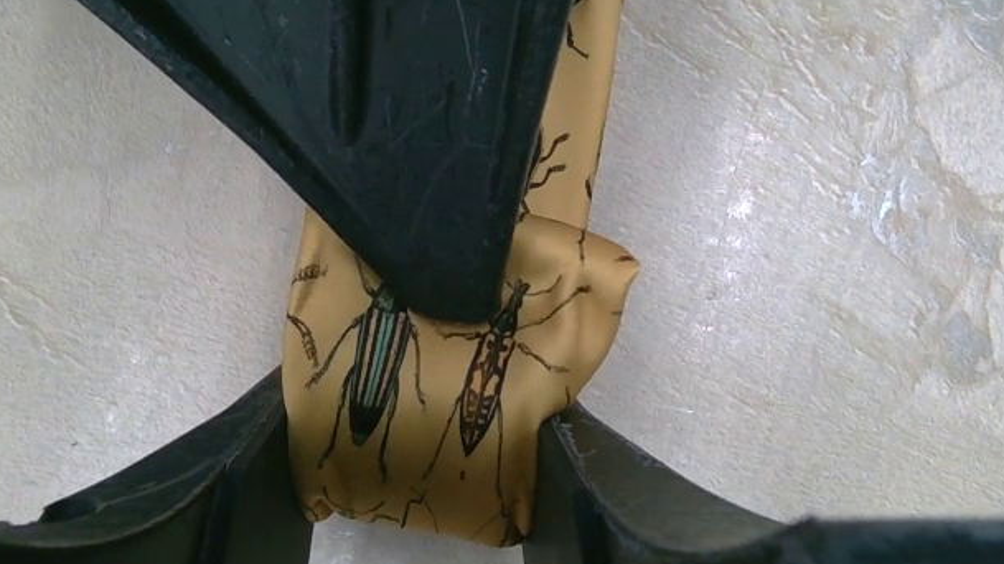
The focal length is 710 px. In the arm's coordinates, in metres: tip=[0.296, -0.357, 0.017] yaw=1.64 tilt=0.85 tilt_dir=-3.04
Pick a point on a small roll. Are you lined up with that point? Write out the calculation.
Small roll: pixel (441, 396)
Where the gripper would land, going straight down: (420, 365)
Gap right in the picture ≈ 0.006 m
Gap up in the picture ≈ 0.002 m
Picture right, in the arm's axes = (cos(yaw), sin(yaw)) = (cos(1.64), sin(1.64)) = (-0.069, 0.998)
Picture up, in the arm's axes = (-sin(yaw), cos(yaw)) = (-0.998, -0.069)
Move = gap right × picture right + gap up × picture up = 0.006 × (-0.069, 0.998) + 0.002 × (-0.998, -0.069) = (-0.002, 0.006) m
Target = tip + move = (0.296, -0.357) + (-0.002, 0.006) = (0.294, -0.351) m
Length of the move = √((-0.002)² + 0.006²) = 0.006 m
Lined up (within 0.02 m)? 0.006 < 0.02, so yes
